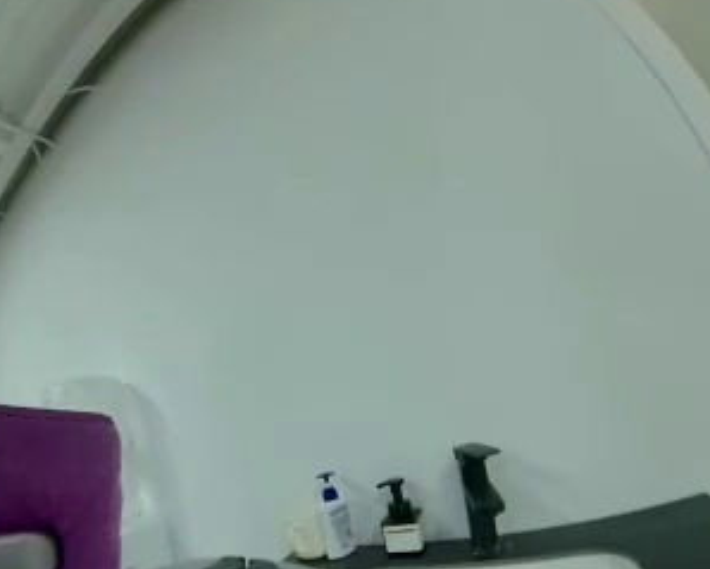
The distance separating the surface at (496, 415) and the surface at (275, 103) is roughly 35.8 in.
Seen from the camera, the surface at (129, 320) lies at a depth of 40.7 in.
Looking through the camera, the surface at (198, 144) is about 41.1 in away.
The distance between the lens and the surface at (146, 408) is 37.2 in.
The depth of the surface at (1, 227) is 66.4 in.
